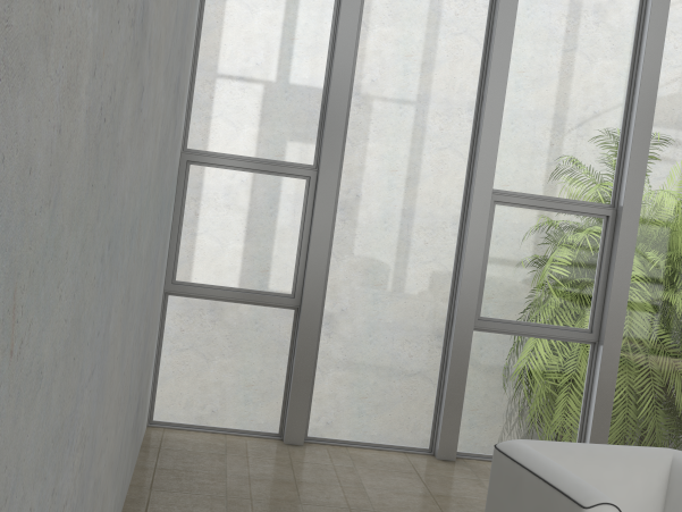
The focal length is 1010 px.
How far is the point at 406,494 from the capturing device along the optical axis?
5.23 meters

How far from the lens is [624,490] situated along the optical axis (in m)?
3.64

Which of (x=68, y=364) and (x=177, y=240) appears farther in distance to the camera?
(x=177, y=240)

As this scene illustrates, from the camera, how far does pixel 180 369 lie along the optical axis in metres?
5.90

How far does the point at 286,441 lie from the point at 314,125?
185 centimetres

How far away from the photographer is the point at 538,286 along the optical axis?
6.11m

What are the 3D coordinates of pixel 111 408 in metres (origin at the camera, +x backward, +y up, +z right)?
(-3.15, -0.47, -0.72)

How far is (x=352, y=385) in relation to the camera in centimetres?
602

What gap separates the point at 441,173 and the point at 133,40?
3.76 m

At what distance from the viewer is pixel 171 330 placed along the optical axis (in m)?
5.87

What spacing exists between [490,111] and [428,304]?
120cm

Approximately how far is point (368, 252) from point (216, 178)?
995 mm

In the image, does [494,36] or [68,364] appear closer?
[68,364]

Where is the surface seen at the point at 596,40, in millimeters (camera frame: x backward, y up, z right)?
(-6022, 1295, 1533)

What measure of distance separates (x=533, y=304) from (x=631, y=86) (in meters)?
1.44

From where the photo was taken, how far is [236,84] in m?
5.79

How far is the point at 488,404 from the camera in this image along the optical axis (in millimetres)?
6137

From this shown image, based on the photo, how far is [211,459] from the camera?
539 centimetres

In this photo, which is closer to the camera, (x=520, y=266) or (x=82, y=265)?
(x=82, y=265)

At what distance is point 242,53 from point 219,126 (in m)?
0.44

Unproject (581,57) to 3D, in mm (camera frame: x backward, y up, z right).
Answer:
(-6021, 1192, 1443)
